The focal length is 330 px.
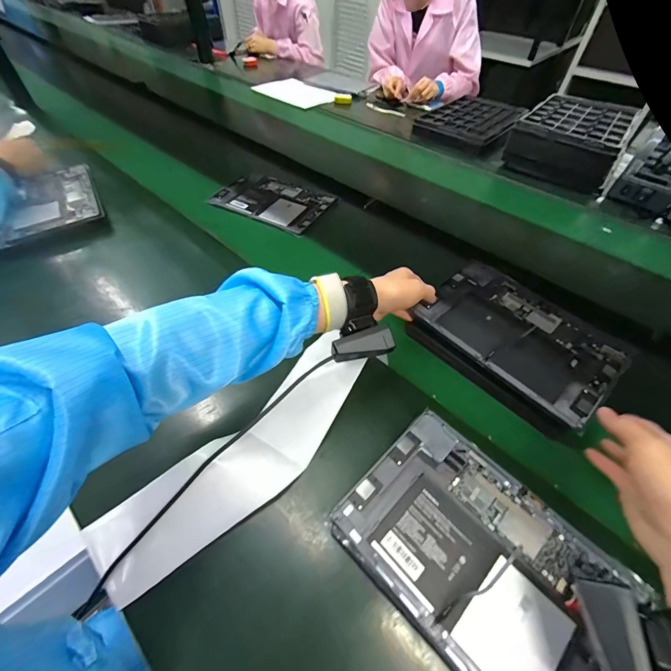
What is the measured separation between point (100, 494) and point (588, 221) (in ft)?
3.511

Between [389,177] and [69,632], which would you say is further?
[389,177]

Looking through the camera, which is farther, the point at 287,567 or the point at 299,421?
the point at 299,421

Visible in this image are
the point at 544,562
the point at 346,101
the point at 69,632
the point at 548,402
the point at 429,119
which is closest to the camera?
the point at 69,632

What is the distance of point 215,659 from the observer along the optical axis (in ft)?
0.994

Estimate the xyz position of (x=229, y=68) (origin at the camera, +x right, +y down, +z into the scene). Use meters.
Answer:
(-0.496, -1.252, 1.567)

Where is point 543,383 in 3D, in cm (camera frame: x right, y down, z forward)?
(26.2, 6.0, 42.1)

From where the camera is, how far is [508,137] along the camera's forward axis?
33.76 inches

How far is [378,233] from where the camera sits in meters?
0.697

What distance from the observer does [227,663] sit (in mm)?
303

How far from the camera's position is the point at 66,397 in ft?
0.691

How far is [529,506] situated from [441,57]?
165.9cm

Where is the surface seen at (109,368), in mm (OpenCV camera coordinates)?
(-158, 23, 234)

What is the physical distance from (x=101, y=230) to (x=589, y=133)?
1.134 metres

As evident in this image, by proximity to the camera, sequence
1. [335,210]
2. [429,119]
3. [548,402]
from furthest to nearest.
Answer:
[429,119]
[335,210]
[548,402]

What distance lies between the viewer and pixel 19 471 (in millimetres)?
198

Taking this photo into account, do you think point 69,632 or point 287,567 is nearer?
point 69,632

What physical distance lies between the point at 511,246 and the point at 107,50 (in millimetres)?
2306

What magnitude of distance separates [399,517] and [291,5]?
2160 mm

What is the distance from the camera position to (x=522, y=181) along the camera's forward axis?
875 millimetres

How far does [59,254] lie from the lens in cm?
67.0

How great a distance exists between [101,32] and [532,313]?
2778 millimetres

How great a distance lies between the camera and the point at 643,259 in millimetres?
759
